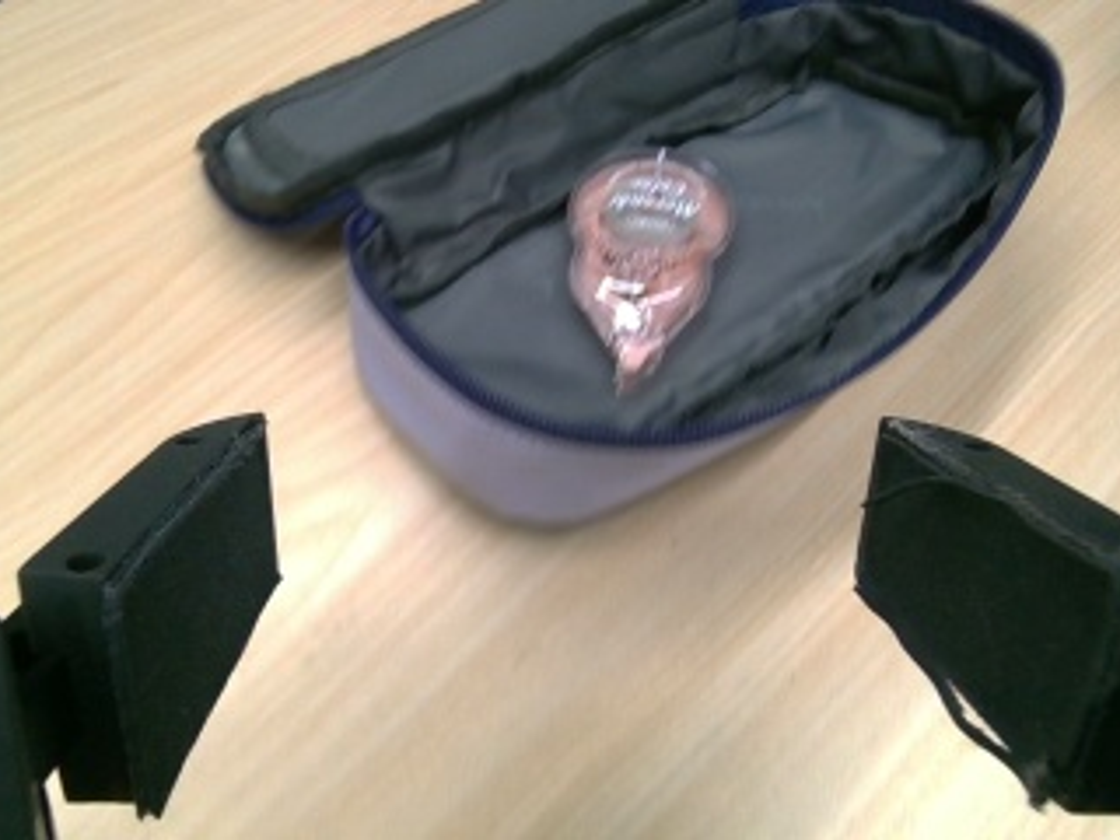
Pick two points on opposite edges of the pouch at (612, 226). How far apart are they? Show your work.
Real size ≈ 22.0 cm
Endpoints: (355, 338), (1039, 41)
Size in the image = √((1039 − 355)² + (338 − 41)²) = 746 px
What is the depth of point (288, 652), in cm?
18.7
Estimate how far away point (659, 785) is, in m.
0.165
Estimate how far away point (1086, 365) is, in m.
0.218
